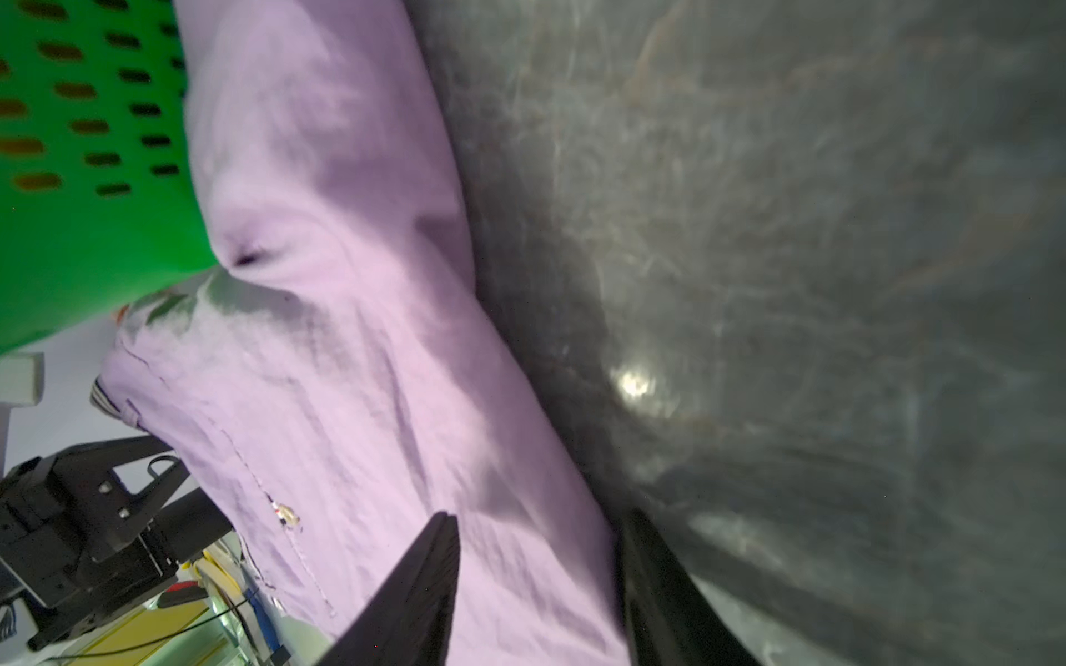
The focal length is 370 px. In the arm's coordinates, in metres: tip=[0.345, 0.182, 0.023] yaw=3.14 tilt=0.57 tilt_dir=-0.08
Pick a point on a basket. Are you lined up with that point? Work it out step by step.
Basket: pixel (101, 223)
Where the gripper would land: (537, 534)
Offset right in the image ≈ -0.116 m
Offset up in the image ≈ 0.068 m
Image right, in the arm's axes = (cos(yaw), sin(yaw)) = (cos(3.14), sin(3.14)) = (-1.000, 0.002)
Image up, in the arm's axes = (-sin(yaw), cos(yaw)) = (-0.002, -1.000)
Move = offset right × image right + offset up × image up = -0.116 × (-1.000, 0.002) + 0.068 × (-0.002, -1.000) = (0.116, -0.068) m
Target = tip + move = (0.345, 0.182) + (0.116, -0.068) = (0.461, 0.114) m
Length of the move = √(0.116² + (-0.068)²) = 0.134 m
Lined up (within 0.02 m)? 0.134 ≥ 0.02, so no
